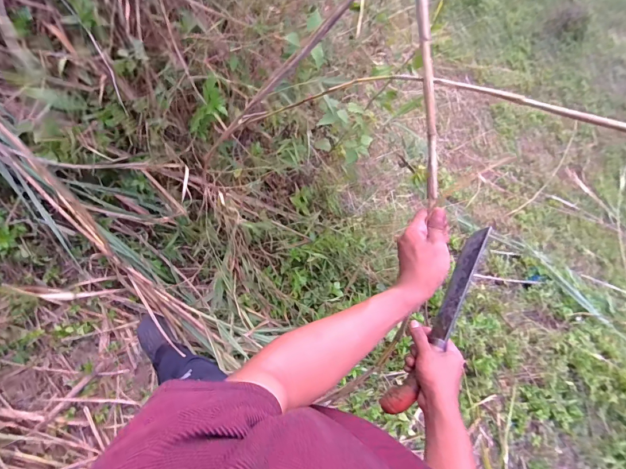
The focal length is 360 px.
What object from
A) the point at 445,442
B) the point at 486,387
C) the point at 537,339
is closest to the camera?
the point at 445,442

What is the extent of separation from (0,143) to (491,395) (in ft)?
6.648

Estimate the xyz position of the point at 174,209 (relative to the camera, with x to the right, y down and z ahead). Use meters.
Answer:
(-0.533, -0.094, 1.319)

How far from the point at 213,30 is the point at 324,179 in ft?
2.225

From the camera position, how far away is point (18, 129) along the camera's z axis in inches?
41.69

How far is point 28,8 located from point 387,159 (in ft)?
4.350

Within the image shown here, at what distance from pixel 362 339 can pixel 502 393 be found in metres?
1.485

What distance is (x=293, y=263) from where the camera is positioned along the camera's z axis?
1428mm

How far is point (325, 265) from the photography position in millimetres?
1495

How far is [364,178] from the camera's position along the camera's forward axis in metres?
1.596

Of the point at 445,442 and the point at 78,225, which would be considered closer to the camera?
the point at 445,442

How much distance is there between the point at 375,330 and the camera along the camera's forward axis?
447mm

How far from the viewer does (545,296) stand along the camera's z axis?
7.752 ft

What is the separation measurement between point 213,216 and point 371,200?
2.265 feet

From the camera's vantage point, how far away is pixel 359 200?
161.3cm

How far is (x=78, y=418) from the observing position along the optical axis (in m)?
1.121

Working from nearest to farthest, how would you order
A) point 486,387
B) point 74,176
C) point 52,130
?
point 52,130 < point 74,176 < point 486,387

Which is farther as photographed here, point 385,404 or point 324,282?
point 324,282

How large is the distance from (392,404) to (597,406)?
174.2 centimetres

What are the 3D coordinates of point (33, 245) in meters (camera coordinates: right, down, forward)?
(-0.978, 0.042, 1.164)

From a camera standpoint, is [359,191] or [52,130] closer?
[52,130]

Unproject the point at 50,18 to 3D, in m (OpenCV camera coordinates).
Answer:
(-0.691, -0.565, 0.894)

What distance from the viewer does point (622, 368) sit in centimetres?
193.1
